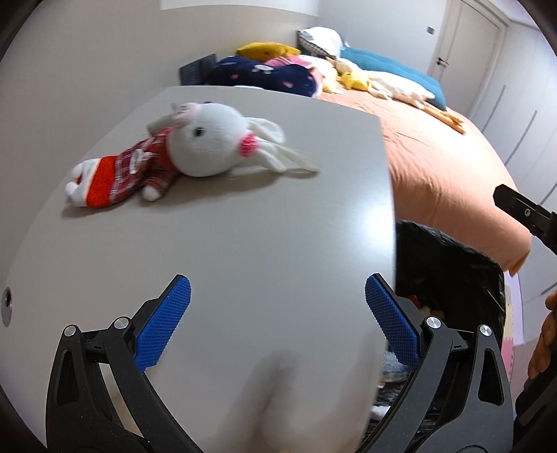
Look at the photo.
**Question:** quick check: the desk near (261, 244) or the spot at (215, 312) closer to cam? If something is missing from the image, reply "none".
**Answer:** The spot at (215, 312).

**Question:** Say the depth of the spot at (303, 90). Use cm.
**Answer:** 47.2 cm.

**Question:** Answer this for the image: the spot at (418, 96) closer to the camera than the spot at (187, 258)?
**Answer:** Nope.

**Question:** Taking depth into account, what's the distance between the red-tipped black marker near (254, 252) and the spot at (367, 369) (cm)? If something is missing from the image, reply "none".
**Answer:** none

